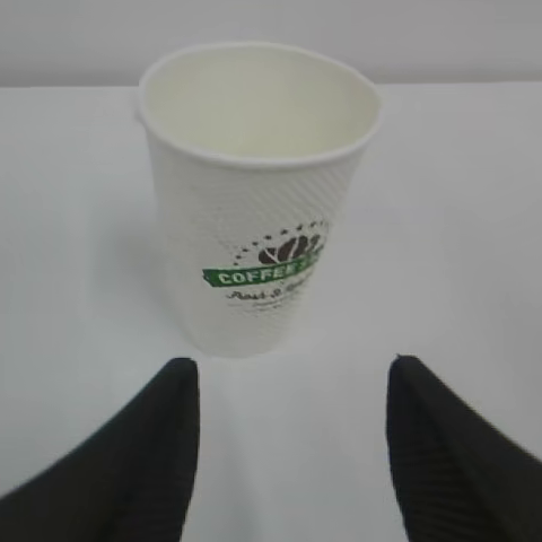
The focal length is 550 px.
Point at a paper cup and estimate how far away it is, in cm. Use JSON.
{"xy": [259, 129], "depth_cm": 24.1}
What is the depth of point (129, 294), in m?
0.270
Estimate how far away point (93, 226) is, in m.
0.302
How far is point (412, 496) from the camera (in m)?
0.098
